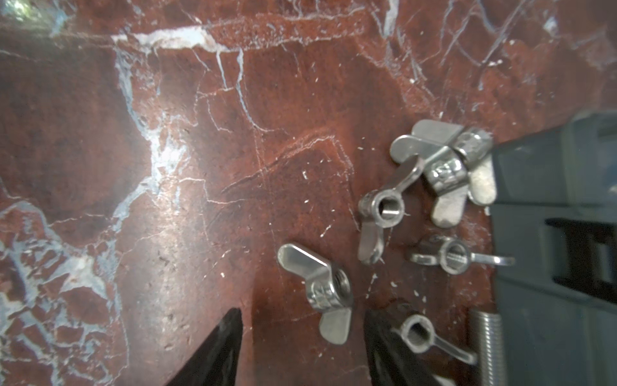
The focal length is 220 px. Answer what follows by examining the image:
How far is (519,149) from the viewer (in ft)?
0.356

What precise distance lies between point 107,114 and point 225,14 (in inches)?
3.03

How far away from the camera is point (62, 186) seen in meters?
0.103

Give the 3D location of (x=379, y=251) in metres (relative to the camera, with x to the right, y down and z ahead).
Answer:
(0.037, 0.025, 0.102)

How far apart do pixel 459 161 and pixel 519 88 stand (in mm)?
82

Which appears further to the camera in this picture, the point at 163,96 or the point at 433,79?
the point at 433,79

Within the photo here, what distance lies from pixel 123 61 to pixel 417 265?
18.7cm

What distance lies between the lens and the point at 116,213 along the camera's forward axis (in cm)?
10.6

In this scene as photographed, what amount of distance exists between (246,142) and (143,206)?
5.9 cm

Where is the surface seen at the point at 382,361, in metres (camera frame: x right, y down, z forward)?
(0.028, 0.054, 0.075)

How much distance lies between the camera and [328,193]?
120mm

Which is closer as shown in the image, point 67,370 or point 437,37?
point 67,370

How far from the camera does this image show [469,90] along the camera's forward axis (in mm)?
134

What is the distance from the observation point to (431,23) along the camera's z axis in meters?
0.132

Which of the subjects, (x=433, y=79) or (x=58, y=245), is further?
(x=433, y=79)

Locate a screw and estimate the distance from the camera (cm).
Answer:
(484, 347), 11.7 cm

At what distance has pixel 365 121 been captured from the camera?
0.408 ft

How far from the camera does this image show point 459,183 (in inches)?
4.43
